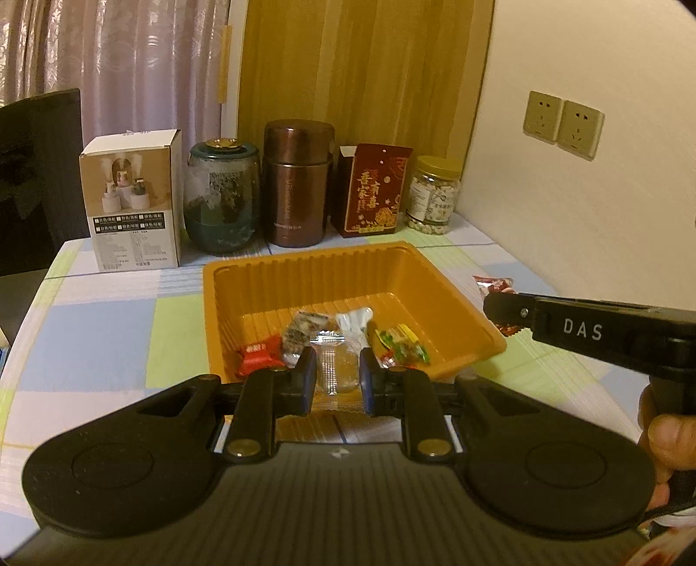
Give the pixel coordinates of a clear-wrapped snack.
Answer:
(333, 370)

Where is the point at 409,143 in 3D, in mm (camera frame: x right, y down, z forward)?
(141, -270, 615)

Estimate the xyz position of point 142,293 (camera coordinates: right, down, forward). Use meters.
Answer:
(-0.265, 0.023, 0.381)

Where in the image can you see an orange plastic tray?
(440, 278)

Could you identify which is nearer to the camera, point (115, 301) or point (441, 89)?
point (115, 301)

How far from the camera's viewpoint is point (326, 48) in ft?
1.488

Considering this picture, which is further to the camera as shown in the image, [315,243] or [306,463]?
[315,243]

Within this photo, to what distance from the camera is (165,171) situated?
360 millimetres

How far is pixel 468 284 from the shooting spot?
498 millimetres

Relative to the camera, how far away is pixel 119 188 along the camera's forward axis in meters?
0.345

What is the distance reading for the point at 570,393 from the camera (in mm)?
315

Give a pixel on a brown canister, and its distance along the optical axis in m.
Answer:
(298, 183), 0.478 m

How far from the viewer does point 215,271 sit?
0.349 meters

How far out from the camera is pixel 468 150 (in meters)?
0.680

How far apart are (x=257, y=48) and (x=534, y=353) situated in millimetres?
612

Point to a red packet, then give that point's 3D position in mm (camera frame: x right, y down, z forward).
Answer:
(374, 189), at (59, -146, 537)

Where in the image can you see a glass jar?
(222,196)

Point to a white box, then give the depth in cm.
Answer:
(133, 200), 36.1 cm

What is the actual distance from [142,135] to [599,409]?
0.713m

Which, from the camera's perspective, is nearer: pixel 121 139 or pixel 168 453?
pixel 168 453

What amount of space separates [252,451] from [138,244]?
43.7 centimetres

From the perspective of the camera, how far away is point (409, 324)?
0.404m

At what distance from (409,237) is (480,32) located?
499 millimetres
